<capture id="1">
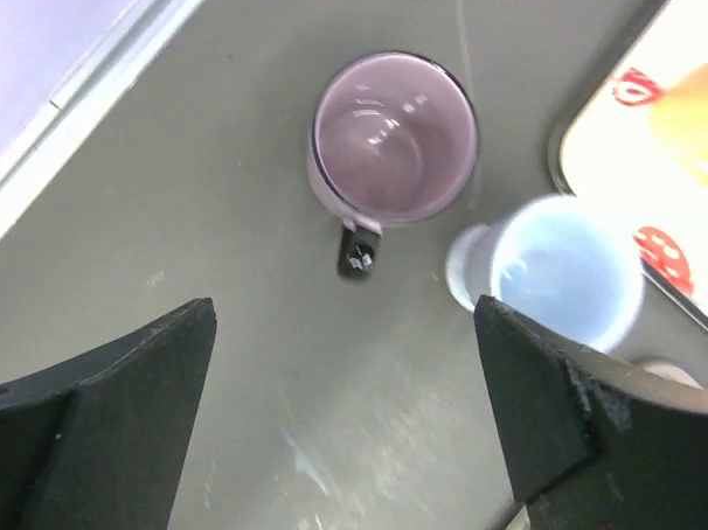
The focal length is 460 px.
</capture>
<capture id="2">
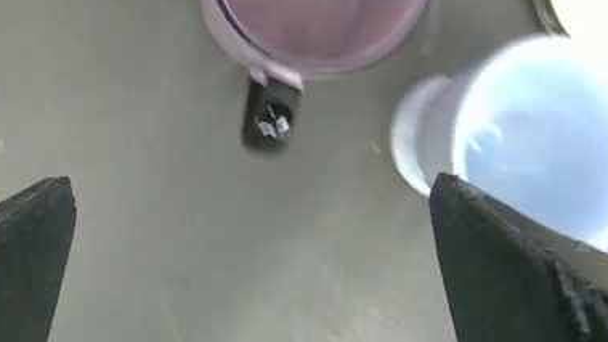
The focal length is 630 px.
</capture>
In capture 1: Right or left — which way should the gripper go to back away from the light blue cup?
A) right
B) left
B)
